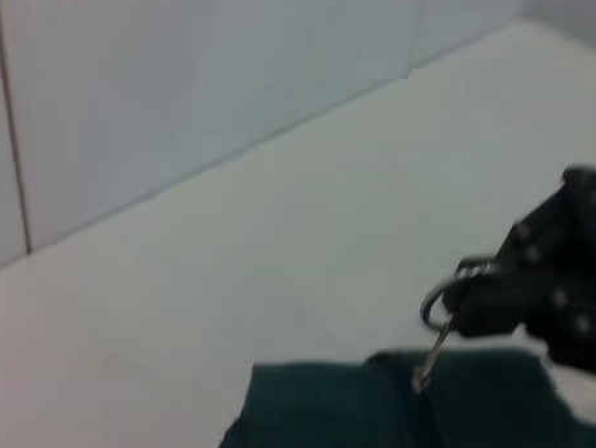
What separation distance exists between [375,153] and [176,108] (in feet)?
0.60

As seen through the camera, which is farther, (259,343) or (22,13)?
(259,343)

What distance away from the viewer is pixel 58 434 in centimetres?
41.0

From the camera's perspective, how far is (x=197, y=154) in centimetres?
56.6

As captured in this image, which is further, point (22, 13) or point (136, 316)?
point (136, 316)

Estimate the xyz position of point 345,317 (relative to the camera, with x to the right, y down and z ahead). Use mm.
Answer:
(30, 59, 497)

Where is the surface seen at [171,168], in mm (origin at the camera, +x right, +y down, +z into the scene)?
(-88, -38, 553)

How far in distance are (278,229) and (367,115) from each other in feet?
0.57

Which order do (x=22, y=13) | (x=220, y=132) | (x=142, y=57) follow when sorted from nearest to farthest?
(x=22, y=13)
(x=142, y=57)
(x=220, y=132)

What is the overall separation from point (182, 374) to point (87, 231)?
0.13 metres

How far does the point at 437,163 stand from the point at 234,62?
19.5 centimetres

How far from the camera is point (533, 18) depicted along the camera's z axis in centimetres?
86.6

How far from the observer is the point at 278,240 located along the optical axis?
541 mm

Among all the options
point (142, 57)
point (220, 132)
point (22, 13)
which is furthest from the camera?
point (220, 132)

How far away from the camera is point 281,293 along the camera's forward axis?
0.51 meters

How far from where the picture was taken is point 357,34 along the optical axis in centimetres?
62.8

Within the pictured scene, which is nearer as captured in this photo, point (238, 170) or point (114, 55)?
point (114, 55)

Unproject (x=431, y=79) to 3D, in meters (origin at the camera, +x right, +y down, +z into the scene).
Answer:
(0.124, -0.134, 0.731)

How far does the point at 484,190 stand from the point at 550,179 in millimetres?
65

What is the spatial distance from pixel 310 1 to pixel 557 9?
0.46m

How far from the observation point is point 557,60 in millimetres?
793

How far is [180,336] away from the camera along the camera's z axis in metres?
0.47

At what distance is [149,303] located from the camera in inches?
19.04
